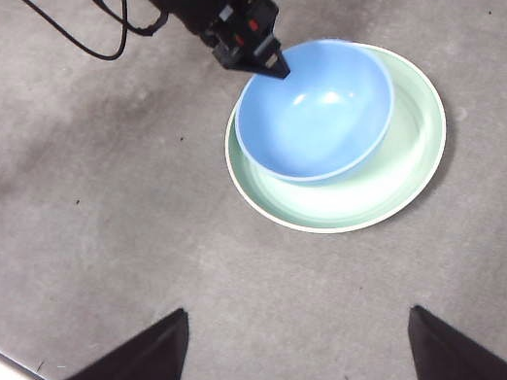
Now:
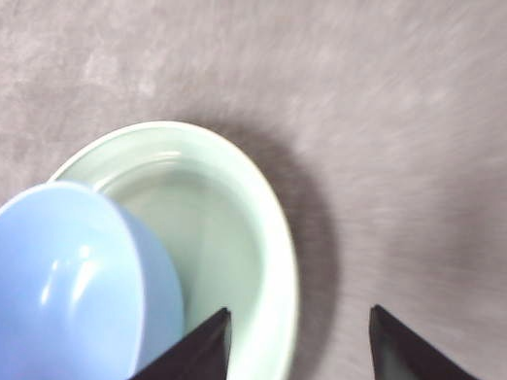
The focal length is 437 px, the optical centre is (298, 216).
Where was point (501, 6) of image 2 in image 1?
[411, 27]
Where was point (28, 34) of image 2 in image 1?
out of view
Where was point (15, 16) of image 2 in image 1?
out of view
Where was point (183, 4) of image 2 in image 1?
out of view
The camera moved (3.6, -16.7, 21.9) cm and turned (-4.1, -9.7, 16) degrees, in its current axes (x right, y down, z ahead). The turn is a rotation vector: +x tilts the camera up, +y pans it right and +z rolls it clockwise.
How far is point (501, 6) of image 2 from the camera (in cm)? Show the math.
In image 1: (411, 27)
Lens distortion: small
Without the rotation = (411, 27) rotated by (4.1, 9.7, -16) degrees = (431, -59)
Parallax in x = 431 - 501 = -70 px
Pixels from centre = 431 - 298 = 133 px
Depth = (focal length * move right - pixels from centre * move ahead) / parallax = (437 * 3.6 - 133 * 21.9) / (-70) = (1573.2 - 2912.7) / (-70) = -1339.5 / (-70) = 19.1 cm
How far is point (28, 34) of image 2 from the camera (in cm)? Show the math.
In image 1: out of view, so can't triangulate
Estimated depth ≈ 36.4 cm
